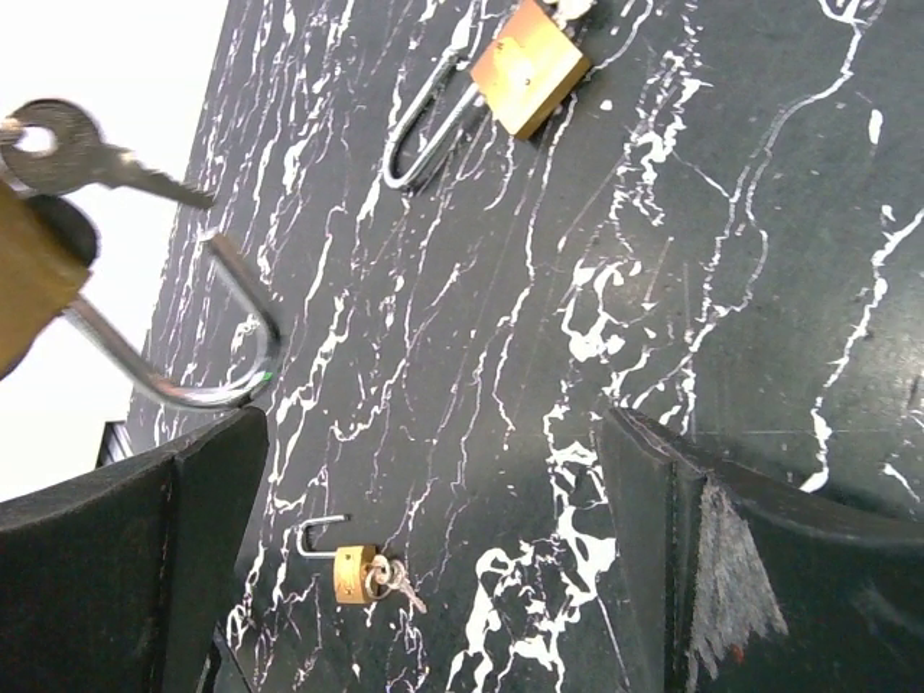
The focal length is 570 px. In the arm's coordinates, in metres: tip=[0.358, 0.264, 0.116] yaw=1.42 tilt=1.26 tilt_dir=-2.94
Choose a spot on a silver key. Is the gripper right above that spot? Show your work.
Silver key: at (81, 159)
Spot straight below the gripper: (626, 435)
Gap right in the image ≈ -0.005 m
Gap up in the image ≈ 0.042 m
Image right, in the arm's axes = (cos(yaw), sin(yaw)) = (cos(1.42), sin(1.42)) = (0.150, 0.989)
Image up, in the arm's axes = (-sin(yaw), cos(yaw)) = (-0.989, 0.150)
Move = gap right × image right + gap up × image up = -0.005 × (0.150, 0.989) + 0.042 × (-0.989, 0.150) = (-0.042, 0.001) m
New position = tip + move = (0.358, 0.264) + (-0.042, 0.001) = (0.316, 0.265) m
Length of the move = √((-0.042)² + 0.001²) = 0.042 m
Lined up (within 0.02 m)? 0.042 ≥ 0.02, so no
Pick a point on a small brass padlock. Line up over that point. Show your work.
Small brass padlock: at (530, 65)
Spot straight below the gripper: (626, 435)
Gap right in the image ≈ -0.023 m
Gap up in the image ≈ 0.165 m
Image right, in the arm's axes = (cos(yaw), sin(yaw)) = (cos(1.42), sin(1.42)) = (0.150, 0.989)
Image up, in the arm's axes = (-sin(yaw), cos(yaw)) = (-0.989, 0.150)
Move = gap right × image right + gap up × image up = -0.023 × (0.150, 0.989) + 0.165 × (-0.989, 0.150) = (-0.167, 0.002) m
New position = tip + move = (0.358, 0.264) + (-0.167, 0.002) = (0.191, 0.266) m
Length of the move = √((-0.167)² + 0.002²) = 0.167 m
Already lined up (within 0.02 m)? 0.167 ≥ 0.02, so no
